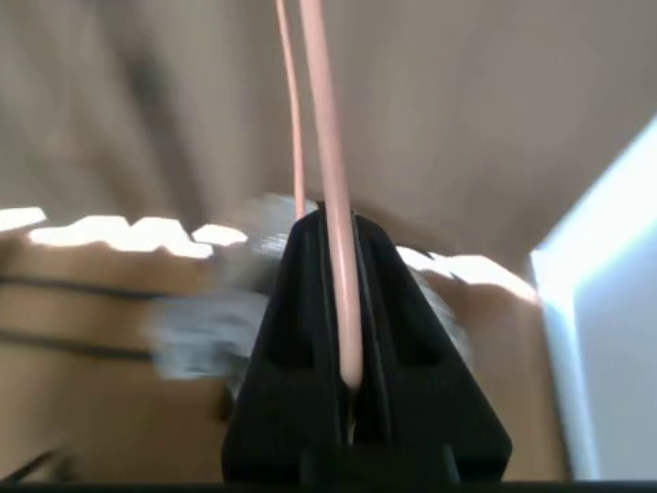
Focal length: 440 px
Question: farther from camera: the point at (78, 159) or the point at (0, 212)? Use a full sentence.
Answer: In this photo, of the point at (78, 159) and the point at (0, 212), the more distant one is the point at (0, 212).

Question: Camera-to-point at (14, 43) range? Report lengths in centimetres. Round it. Use a full sentence.
Answer: In this image, the depth of the point at (14, 43) is roughly 72 centimeters.

Question: what depth is the point at (253, 92) at
Report lengths in centimetres. Round it. Use a full sentence.
Answer: The camera is separated from the point at (253, 92) by 82 centimeters.

